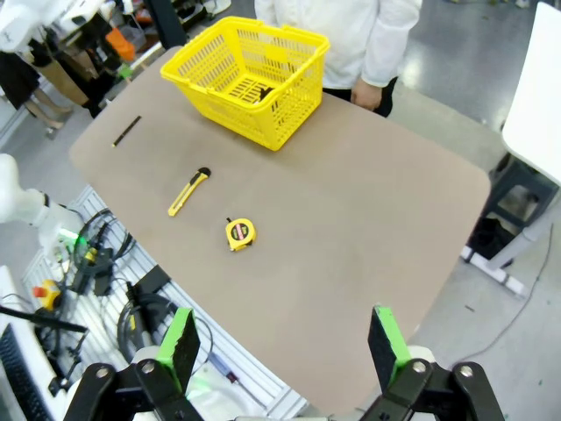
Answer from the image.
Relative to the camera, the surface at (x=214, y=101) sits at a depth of 25.8 in.
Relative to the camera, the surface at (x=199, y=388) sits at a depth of 25.9 in.
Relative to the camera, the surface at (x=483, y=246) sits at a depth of 53.9 in.
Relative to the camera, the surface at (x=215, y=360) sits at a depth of 27.4 in.
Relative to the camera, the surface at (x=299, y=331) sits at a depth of 22.0 in.
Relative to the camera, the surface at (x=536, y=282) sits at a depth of 50.0 in.
